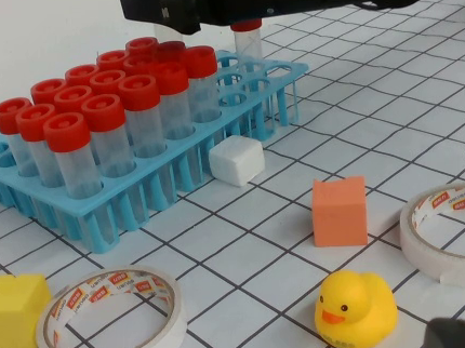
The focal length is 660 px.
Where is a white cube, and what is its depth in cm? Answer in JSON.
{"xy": [237, 159], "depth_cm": 54.5}
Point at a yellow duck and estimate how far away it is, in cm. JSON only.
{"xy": [355, 304], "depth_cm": 37.5}
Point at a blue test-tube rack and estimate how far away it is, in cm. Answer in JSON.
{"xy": [252, 94], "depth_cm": 59.5}
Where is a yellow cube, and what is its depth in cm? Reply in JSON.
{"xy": [7, 310], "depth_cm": 40.5}
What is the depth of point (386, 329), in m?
0.39
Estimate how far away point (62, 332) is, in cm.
43.5
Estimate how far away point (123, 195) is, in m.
0.50
